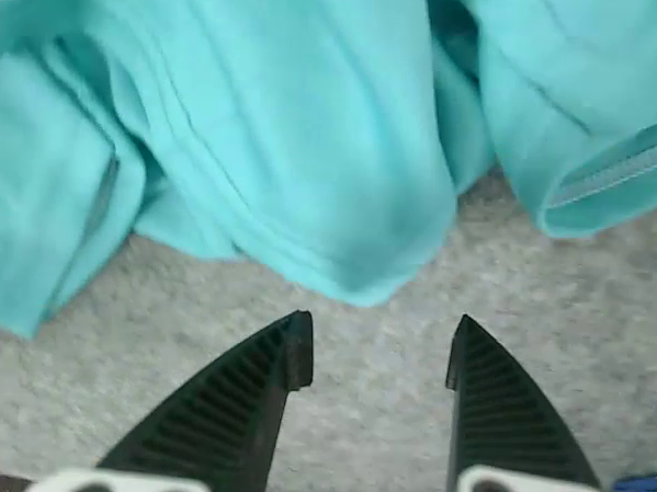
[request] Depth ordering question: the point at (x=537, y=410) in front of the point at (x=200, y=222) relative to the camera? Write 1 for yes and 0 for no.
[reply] 1
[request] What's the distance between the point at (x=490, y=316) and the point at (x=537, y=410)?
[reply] Around 0.098 metres.
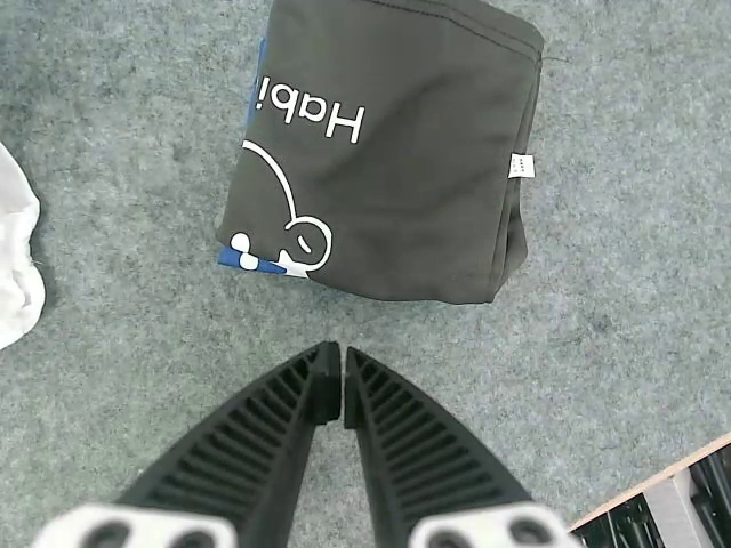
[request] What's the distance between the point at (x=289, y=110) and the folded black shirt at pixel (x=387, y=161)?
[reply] Around 0.056 metres.
